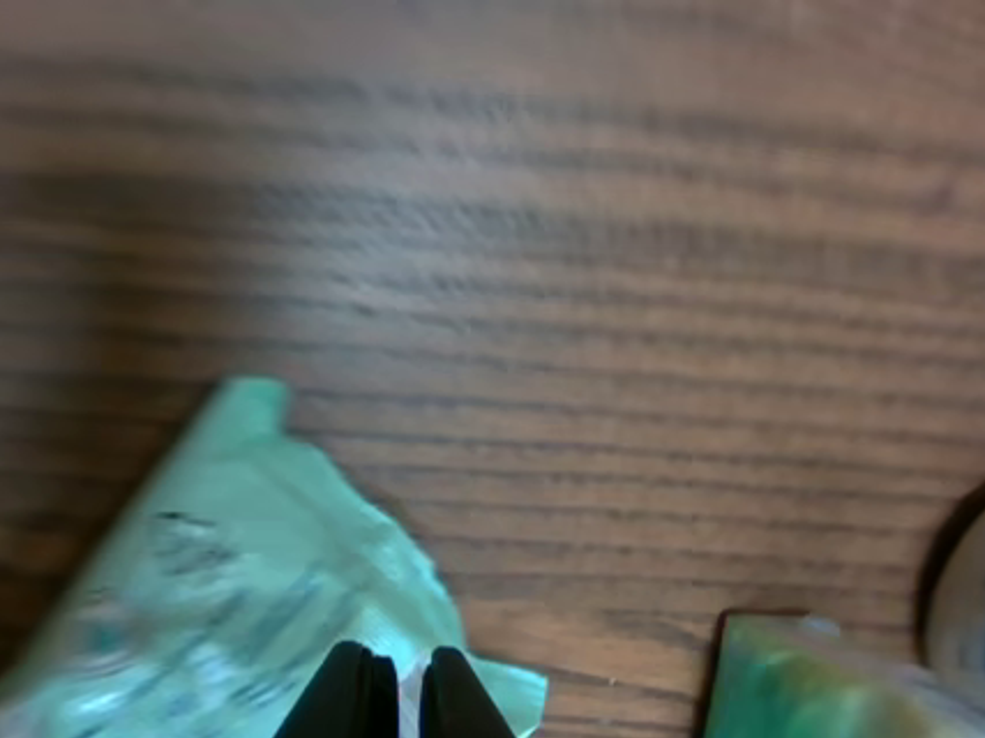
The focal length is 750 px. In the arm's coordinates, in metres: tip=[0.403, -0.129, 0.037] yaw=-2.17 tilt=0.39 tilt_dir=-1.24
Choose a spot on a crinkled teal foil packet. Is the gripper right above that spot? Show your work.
Crinkled teal foil packet: pixel (254, 568)
Spot straight below the gripper: (365, 625)
Error right in the image ≈ -0.016 m
Error up in the image ≈ 0.010 m
Image right, in the arm's axes = (cos(yaw), sin(yaw)) = (cos(-2.17), sin(-2.17)) = (-0.564, -0.826)
Image up, in the arm's axes = (-sin(yaw), cos(yaw)) = (0.826, -0.564)
Move = error right × image right + error up × image up = -0.016 × (-0.564, -0.826) + 0.010 × (0.826, -0.564) = (0.017, 0.008) m
Goal = tip + move = (0.403, -0.129) + (0.017, 0.008) = (0.420, -0.121) m
Distance to move = √(0.017² + 0.008²) = 0.019 m
Lined up (within 0.02 m)? 0.019 < 0.02, so yes
